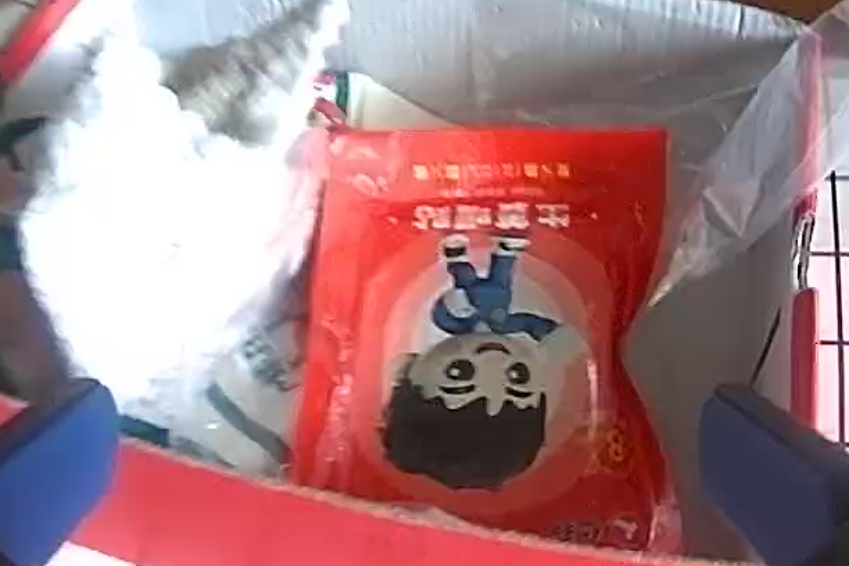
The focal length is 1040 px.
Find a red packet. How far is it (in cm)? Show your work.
Pixel: (477, 262)
Endpoints: (308, 339), (620, 339)
Apparent size = 620 - 308 = 312 px
Actual size ≈ 9.9 cm
Depth = focal length · actual size / apparent size = 1040 · 9.9 / 312 = 33.0 cm
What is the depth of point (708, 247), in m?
0.312
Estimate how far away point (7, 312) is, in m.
0.292
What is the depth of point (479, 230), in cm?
34.7
